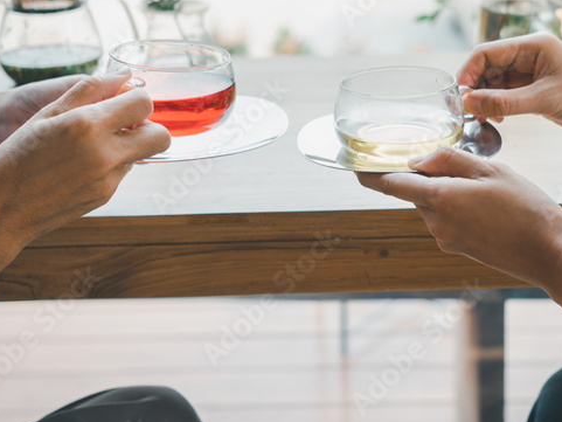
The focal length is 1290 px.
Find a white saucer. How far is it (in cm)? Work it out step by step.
Location: (354, 161)
Endpoints: (296, 145), (501, 143)
Size in pixels = √((501 - 296)² + (145 - 143)²) = 205 px
True size ≈ 16.7 cm
Distance from the camera = focal length × true size / size in pixels = 1290 × 16.7 / 205 = 105.1 cm
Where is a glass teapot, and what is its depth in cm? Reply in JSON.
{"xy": [50, 27], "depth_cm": 127.2}
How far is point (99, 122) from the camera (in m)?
0.904
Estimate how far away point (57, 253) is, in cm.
104.4
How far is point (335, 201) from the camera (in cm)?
105.4
